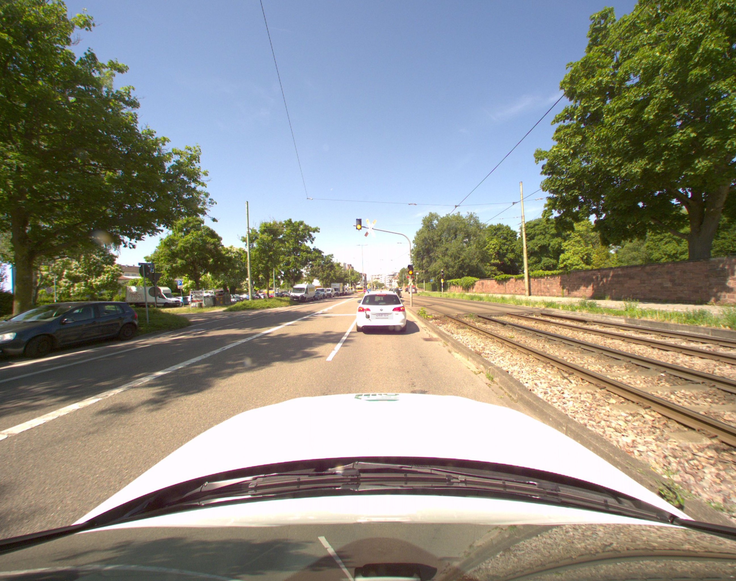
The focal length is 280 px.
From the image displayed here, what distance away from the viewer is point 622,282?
1649 cm

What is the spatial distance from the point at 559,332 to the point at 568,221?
14357mm

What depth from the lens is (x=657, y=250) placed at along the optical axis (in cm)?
5594

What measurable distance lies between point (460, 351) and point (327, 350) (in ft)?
10.5

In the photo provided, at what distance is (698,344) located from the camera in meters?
6.60

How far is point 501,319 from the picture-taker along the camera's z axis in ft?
40.8

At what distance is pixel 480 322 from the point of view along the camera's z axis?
1158 centimetres

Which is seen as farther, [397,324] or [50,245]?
[50,245]

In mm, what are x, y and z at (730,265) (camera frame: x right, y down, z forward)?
(14783, -947, 11398)

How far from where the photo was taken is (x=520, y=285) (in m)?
28.6

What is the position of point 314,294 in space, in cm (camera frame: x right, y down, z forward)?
(-875, 90, 4085)

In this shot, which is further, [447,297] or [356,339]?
[447,297]

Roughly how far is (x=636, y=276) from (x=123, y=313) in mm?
24929

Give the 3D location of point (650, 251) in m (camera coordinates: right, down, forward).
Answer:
(58.64, -7.89, 58.25)

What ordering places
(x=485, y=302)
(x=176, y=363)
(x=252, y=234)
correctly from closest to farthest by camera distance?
(x=176, y=363) → (x=485, y=302) → (x=252, y=234)

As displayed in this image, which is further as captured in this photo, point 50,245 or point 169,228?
point 169,228

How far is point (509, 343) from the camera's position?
6998mm

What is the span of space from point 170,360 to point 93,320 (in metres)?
5.71

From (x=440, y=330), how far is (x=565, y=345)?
3374mm

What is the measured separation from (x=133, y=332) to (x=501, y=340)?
1318 cm

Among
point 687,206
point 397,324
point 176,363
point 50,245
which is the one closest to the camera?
point 176,363

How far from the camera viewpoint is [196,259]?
87.4 feet

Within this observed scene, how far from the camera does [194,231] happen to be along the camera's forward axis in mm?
27915
